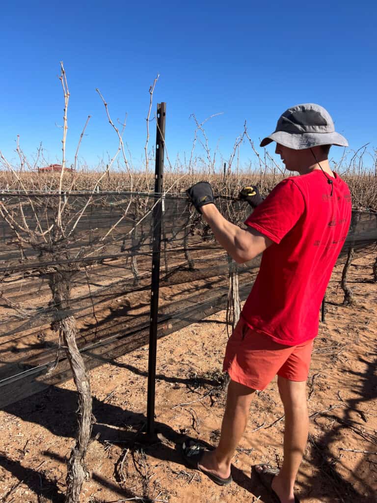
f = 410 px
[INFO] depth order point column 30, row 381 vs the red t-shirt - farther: point column 30, row 381
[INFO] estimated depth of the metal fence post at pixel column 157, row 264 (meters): 2.18
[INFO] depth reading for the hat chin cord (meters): 1.58
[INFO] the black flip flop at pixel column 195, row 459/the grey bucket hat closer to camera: grey bucket hat
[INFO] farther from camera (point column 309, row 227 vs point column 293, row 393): point column 293, row 393
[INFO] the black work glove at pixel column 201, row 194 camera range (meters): 1.63
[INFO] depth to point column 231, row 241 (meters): 1.51
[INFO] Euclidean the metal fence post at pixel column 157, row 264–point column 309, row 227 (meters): 0.90
